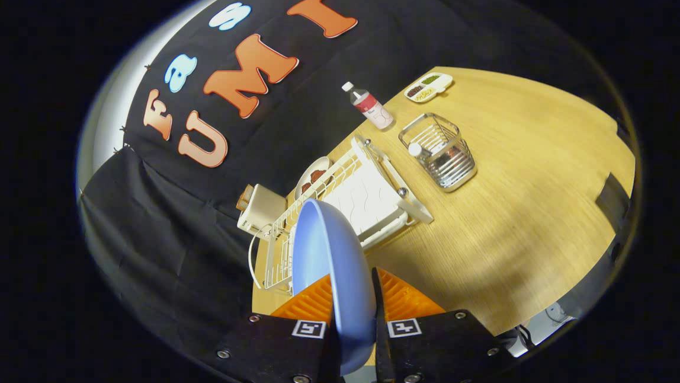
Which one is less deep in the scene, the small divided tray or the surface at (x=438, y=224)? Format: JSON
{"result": "surface at (x=438, y=224)"}

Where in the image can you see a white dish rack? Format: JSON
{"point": [350, 201]}

